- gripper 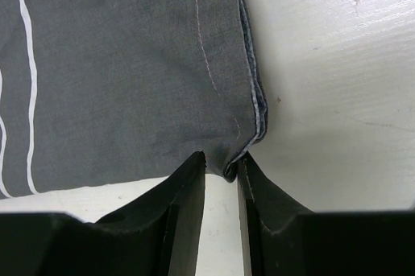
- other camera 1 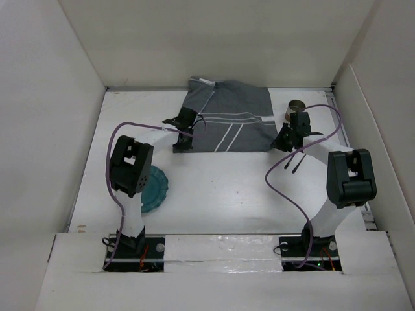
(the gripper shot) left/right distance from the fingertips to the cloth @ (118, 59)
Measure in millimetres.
Roughly 64mm left for the cloth @ (118, 59).

